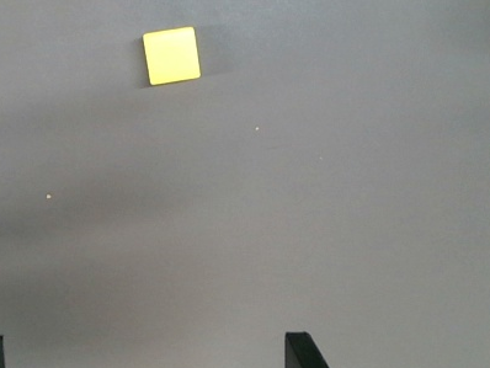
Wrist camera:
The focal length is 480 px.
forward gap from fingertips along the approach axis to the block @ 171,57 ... 31.5 cm
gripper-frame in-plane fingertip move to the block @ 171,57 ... right by 0.9 cm and up by 13.3 cm
